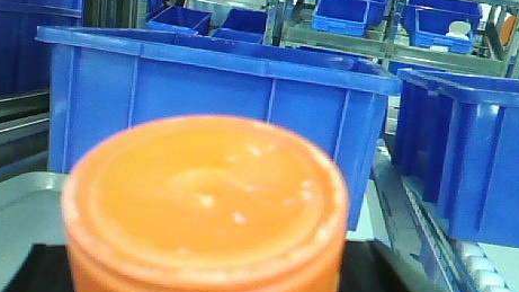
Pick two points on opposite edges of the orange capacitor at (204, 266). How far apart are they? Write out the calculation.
Physical size ≈ 4.1 cm
Edges: (70, 266), (340, 266)
Size in the image = 340 − 70 = 270 px
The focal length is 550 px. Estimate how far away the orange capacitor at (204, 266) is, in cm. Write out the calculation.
Distance = focal length × physical size / size in the image = 550 × 4.1 / 270 = 8.4 cm
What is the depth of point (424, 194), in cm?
71.9
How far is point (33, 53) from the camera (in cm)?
102.9
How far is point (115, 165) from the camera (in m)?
0.092
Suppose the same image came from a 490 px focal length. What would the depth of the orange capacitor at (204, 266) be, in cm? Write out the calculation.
Distance = focal length × physical size / size in the image = 490 × 4.1 / 270 = 7.4 cm
